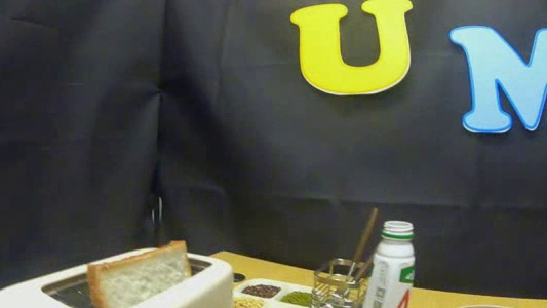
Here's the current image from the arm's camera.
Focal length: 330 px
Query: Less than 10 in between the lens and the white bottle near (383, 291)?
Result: No
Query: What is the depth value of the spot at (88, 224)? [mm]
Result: 740 mm
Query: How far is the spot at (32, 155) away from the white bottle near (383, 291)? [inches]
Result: 30.2 in
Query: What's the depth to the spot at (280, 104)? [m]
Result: 0.808 m
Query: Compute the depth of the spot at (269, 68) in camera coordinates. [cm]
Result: 83.2 cm
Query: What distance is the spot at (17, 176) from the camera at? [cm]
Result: 58.6 cm
